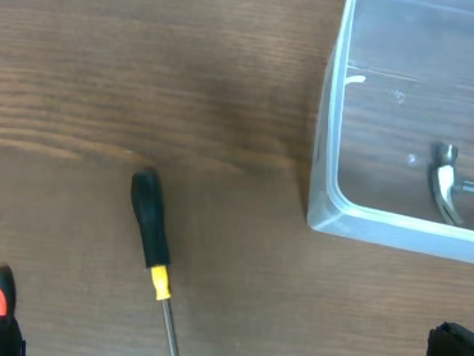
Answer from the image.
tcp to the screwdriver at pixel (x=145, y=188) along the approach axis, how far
~223 millimetres.
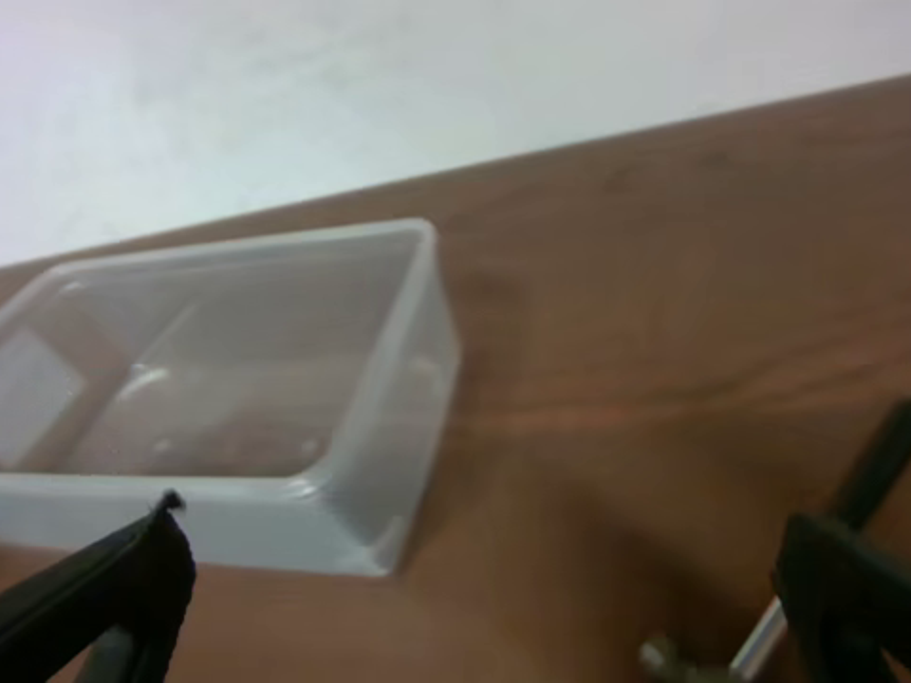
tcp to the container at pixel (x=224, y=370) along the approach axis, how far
~337 millimetres.
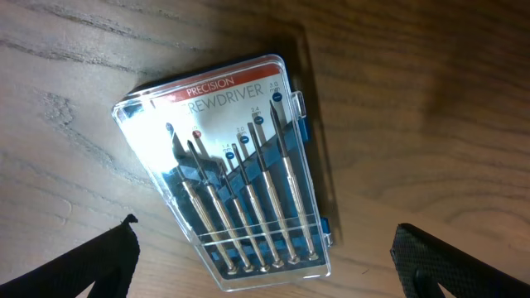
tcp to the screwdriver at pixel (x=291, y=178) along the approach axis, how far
~42 millimetres.
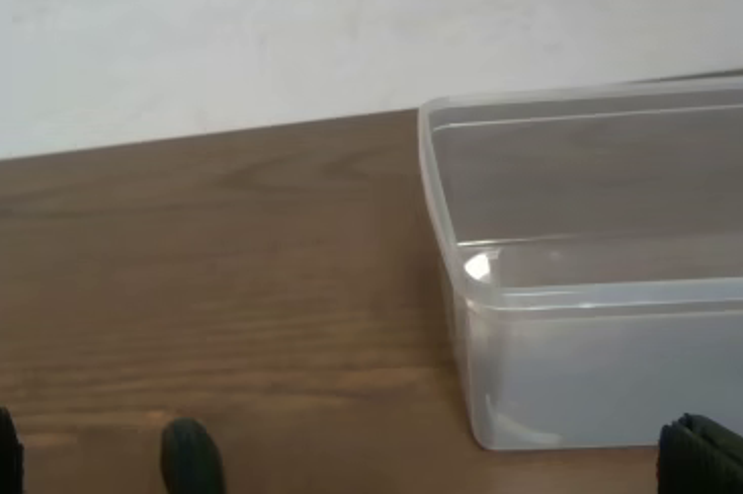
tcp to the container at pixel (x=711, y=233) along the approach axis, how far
~294 millimetres.
